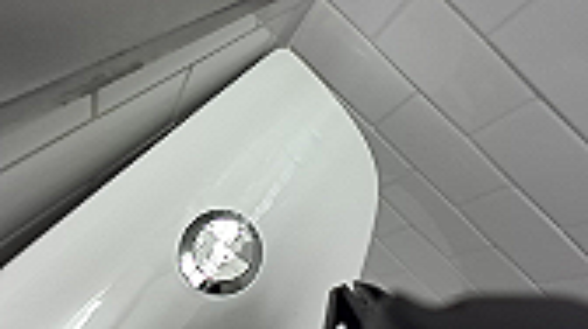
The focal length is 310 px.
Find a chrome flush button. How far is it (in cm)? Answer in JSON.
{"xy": [218, 250], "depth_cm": 22.1}
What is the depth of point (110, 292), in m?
0.18
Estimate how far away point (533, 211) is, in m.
0.37
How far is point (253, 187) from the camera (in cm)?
25.5
